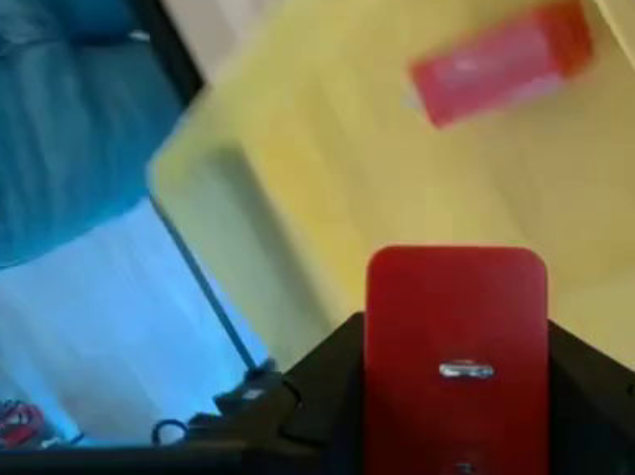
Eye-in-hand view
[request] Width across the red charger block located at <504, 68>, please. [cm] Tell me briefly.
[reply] Somewhere near 2.7 cm.
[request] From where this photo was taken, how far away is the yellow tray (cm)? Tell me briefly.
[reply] 32.8 cm.
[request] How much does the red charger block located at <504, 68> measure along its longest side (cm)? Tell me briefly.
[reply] I make the red charger block located at <504, 68> about 6.7 cm.
